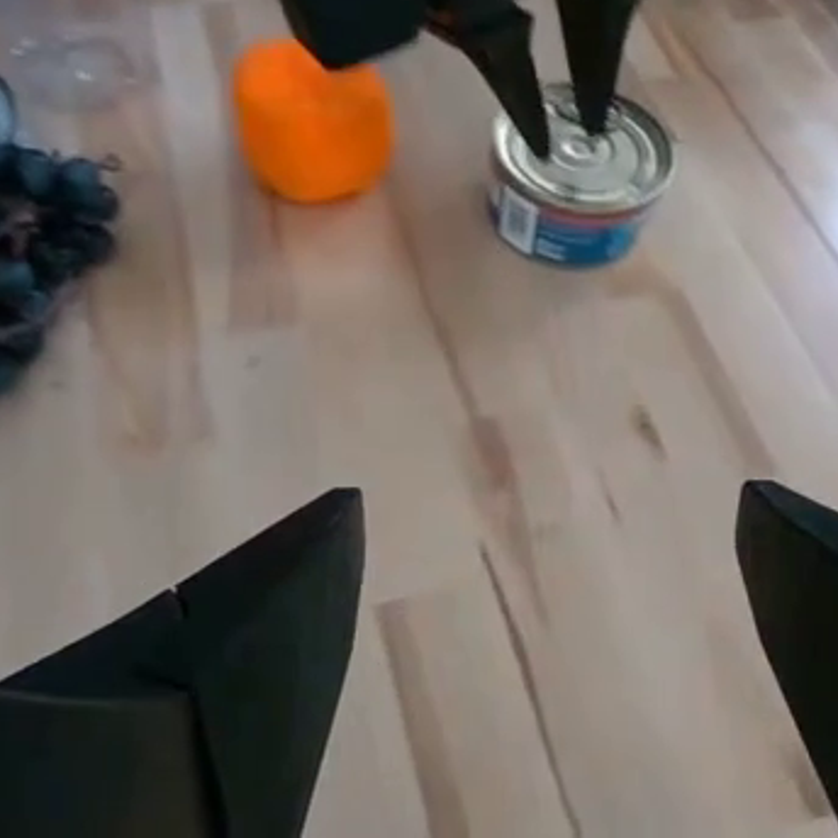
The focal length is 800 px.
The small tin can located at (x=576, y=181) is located 269 mm from the end effector's fingertips.
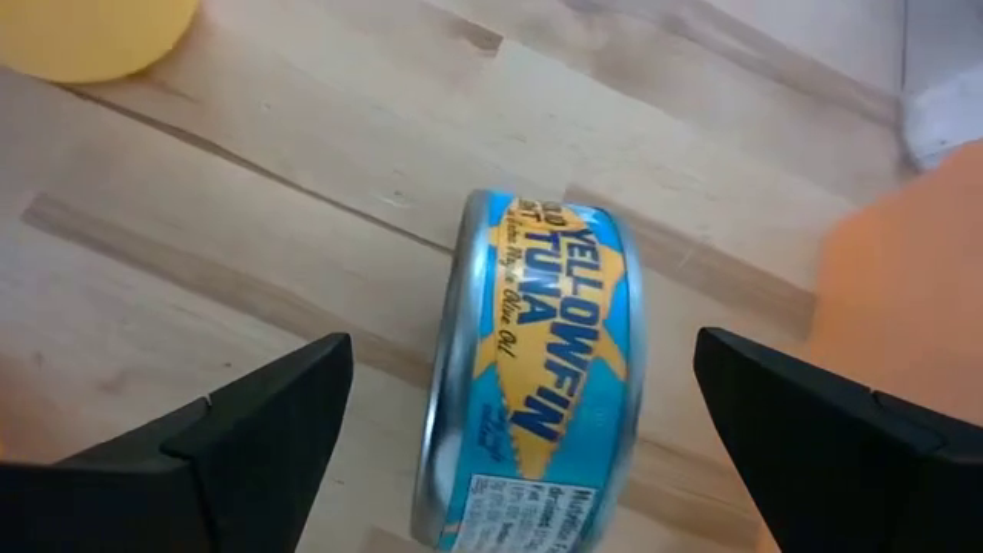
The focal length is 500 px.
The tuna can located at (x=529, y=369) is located 26 mm from the end effector's fingertips.
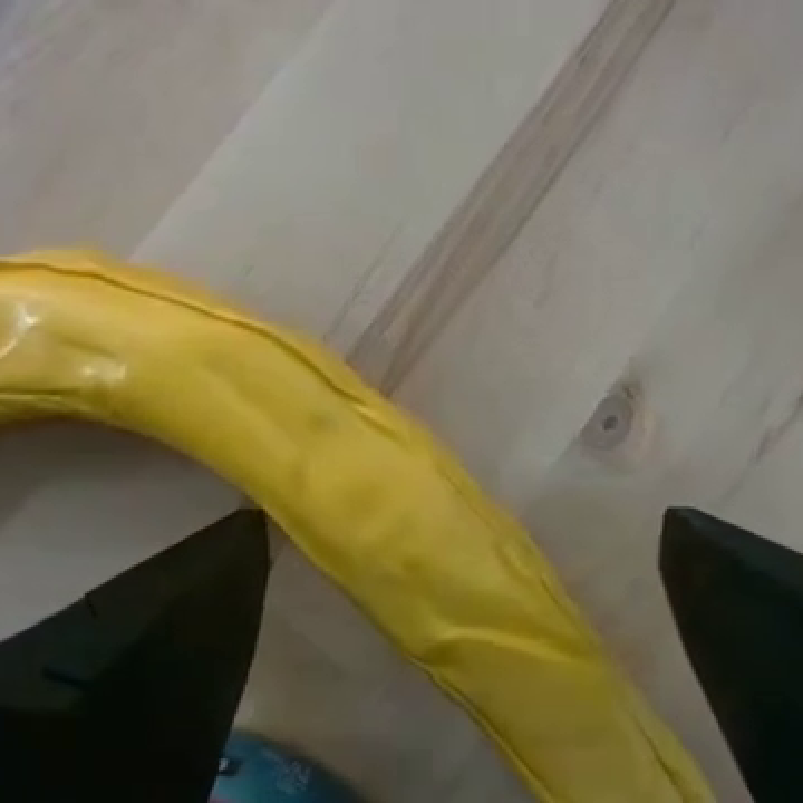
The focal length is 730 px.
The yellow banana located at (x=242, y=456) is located 36 mm from the end effector's fingertips.
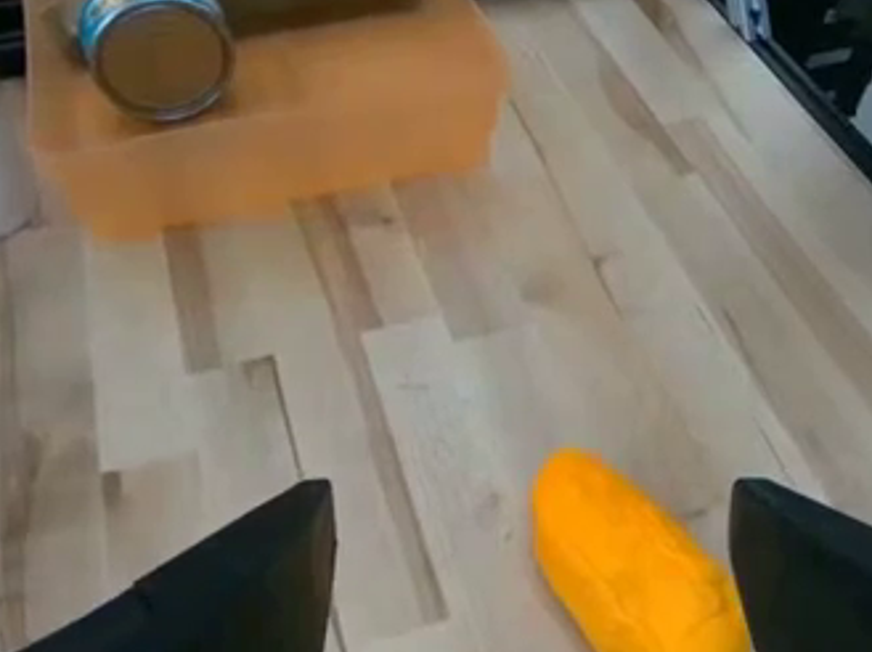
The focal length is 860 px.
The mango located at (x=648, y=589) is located 216 mm from the end effector's fingertips.
